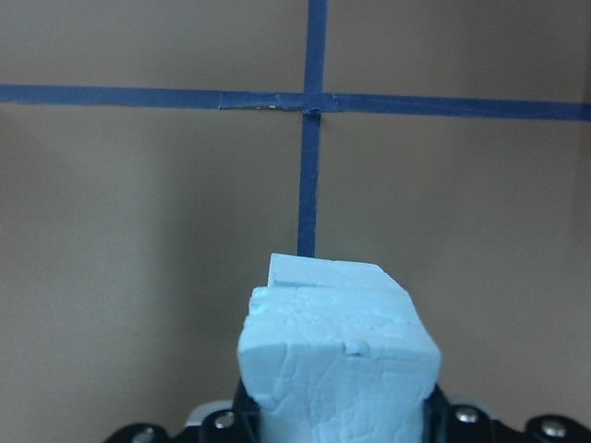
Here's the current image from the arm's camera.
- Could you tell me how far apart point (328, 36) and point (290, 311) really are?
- About 6.2 inches.
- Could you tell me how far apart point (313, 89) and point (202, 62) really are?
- About 2.4 inches.
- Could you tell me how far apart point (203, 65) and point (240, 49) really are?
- About 0.8 inches.
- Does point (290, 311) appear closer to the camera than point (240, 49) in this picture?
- Yes
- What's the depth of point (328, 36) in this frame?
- Estimated at 9.0 inches.
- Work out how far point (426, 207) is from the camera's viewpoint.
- The depth is 9.4 inches.
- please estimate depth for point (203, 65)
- About 9.0 inches.
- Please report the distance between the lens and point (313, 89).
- The camera is 9.1 inches from point (313, 89).
